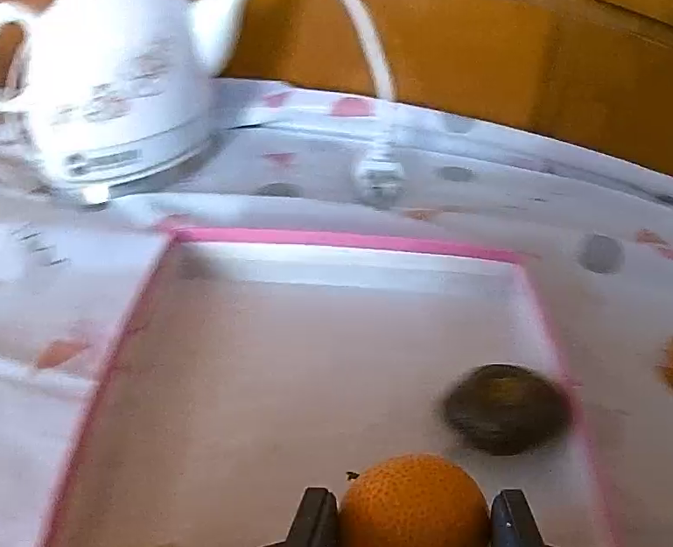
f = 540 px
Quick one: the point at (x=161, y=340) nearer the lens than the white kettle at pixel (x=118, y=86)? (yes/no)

yes

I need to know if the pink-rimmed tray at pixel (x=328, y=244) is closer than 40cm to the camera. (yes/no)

yes

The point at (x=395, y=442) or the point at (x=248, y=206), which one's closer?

The point at (x=395, y=442) is in front.

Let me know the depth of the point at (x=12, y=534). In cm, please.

I'd estimate 16.7cm.

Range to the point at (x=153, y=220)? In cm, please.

It's about 33.2cm away.

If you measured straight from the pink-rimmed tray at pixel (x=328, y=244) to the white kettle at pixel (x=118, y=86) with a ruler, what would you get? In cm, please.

Roughly 18.9cm in a straight line.

